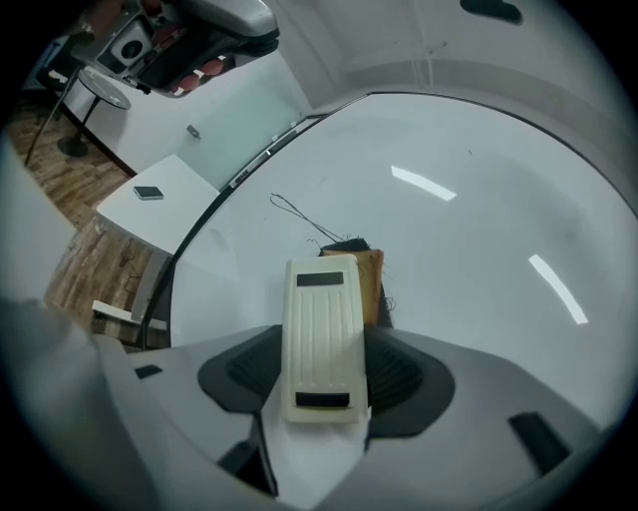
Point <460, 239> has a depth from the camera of 3.9 inches.
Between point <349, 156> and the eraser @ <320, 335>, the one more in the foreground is the eraser @ <320, 335>.
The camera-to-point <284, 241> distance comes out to 7.2 inches.
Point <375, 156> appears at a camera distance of 7.4 inches.
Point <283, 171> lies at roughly 11.1 inches from the camera.
